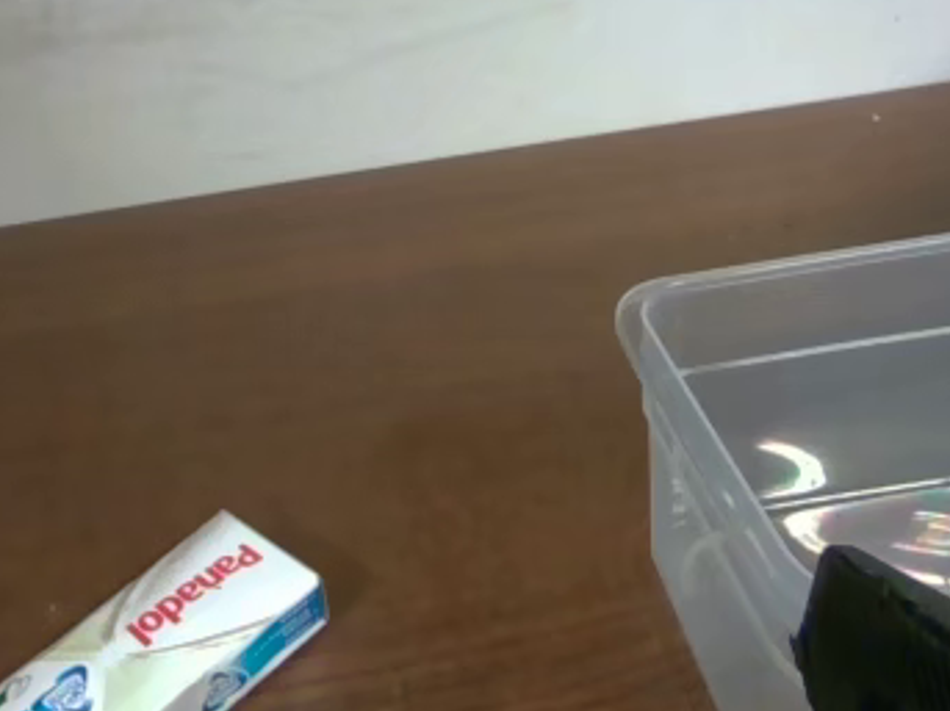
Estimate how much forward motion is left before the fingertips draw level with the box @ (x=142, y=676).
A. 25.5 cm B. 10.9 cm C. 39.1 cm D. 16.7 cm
B. 10.9 cm
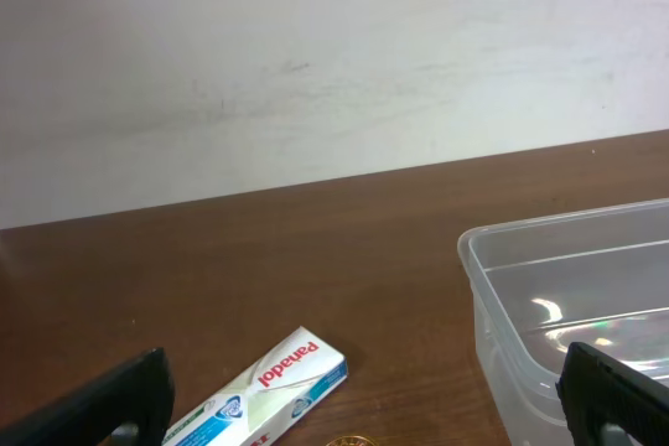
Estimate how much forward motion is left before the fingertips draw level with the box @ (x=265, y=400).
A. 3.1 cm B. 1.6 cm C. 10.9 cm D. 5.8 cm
C. 10.9 cm
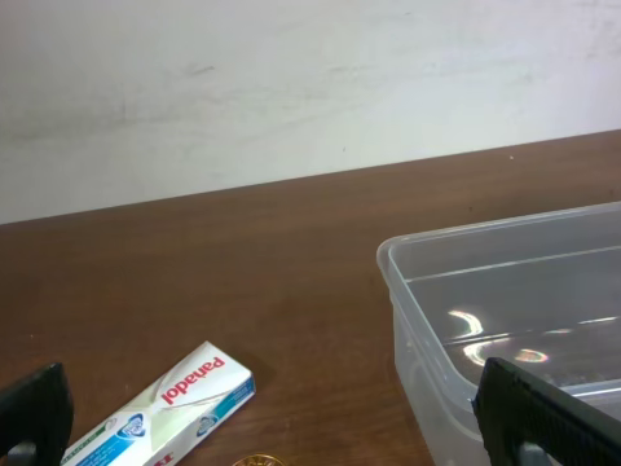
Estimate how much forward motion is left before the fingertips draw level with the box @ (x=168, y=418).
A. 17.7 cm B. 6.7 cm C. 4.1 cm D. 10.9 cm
D. 10.9 cm
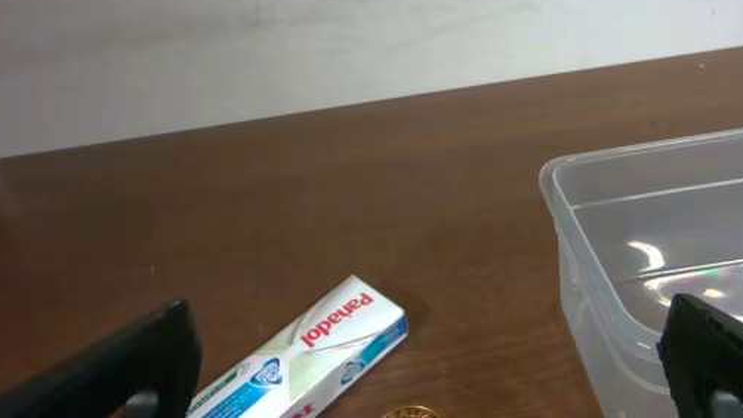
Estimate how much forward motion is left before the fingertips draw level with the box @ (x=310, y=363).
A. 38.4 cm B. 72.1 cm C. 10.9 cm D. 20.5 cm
C. 10.9 cm
